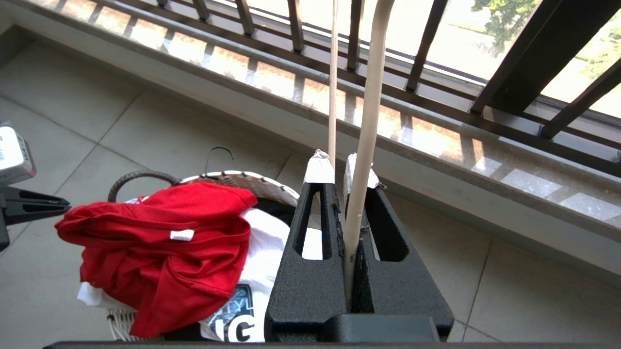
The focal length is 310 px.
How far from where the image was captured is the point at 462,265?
77.6 centimetres

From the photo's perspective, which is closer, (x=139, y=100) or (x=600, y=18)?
(x=600, y=18)

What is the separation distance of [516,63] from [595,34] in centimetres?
9.2

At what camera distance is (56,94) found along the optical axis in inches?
43.33

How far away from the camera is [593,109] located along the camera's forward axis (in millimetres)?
539

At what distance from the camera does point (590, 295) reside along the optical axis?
0.720 metres

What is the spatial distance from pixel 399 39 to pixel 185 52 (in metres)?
0.499

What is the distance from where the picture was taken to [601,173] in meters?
0.550

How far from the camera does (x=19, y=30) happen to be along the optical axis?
115.2cm

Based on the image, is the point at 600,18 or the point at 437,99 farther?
the point at 437,99

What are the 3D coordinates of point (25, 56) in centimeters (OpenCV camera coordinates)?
(-107.3, -43.5, 118.1)

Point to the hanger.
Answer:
[371, 97]

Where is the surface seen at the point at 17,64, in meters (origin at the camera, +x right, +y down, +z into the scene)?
(-1.093, -0.402, 1.171)

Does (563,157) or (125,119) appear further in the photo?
(125,119)

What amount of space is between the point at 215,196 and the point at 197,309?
0.162 m

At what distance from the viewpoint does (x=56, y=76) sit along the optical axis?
1130mm

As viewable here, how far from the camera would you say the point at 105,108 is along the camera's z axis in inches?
41.62

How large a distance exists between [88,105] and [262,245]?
0.959 meters
